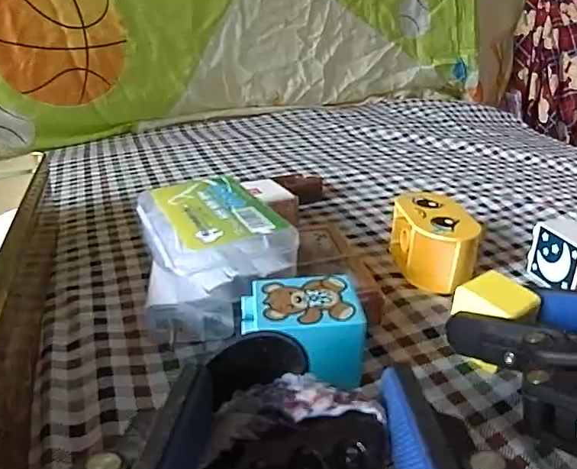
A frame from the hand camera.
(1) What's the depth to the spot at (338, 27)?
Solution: 566 millimetres, roughly.
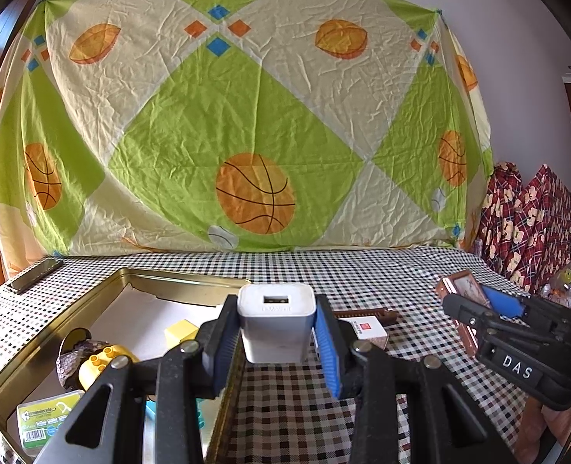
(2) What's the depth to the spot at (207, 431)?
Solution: 121 millimetres, roughly.
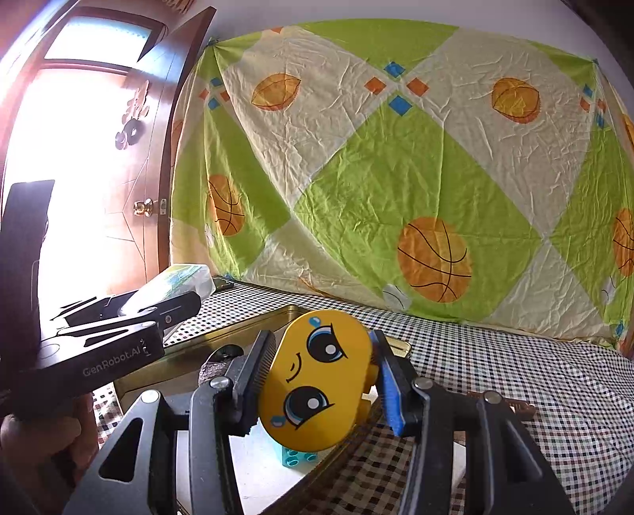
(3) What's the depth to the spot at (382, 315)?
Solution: 481 millimetres, roughly.
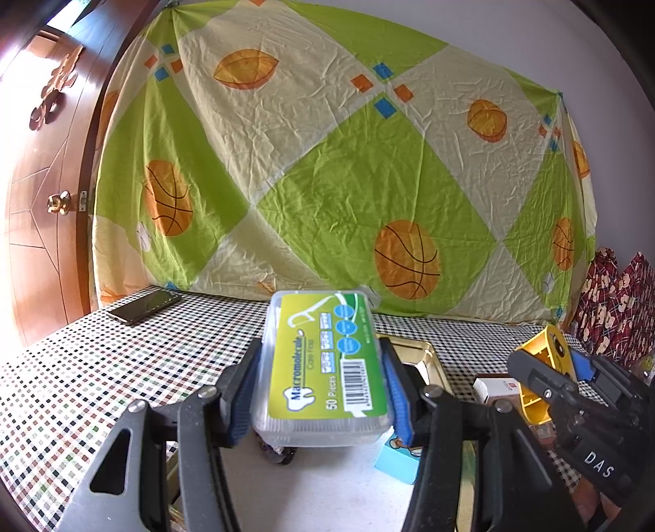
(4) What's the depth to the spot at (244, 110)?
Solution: 393 millimetres, roughly.
